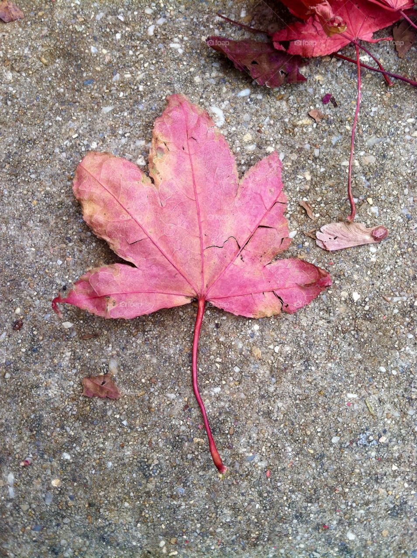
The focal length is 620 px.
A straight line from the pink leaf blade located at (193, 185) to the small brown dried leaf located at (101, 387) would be 3.2 inches long.
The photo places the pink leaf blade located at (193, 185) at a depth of 8.3 inches.
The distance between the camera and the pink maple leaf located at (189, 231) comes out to 8.4 inches.
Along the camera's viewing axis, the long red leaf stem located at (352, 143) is 9.3 inches out.
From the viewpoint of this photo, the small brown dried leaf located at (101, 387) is 9.1 inches away.
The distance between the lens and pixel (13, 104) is 9.3 inches.
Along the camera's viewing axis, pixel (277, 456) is 9.1 inches out.
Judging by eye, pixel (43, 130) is 9.3 inches from the camera.
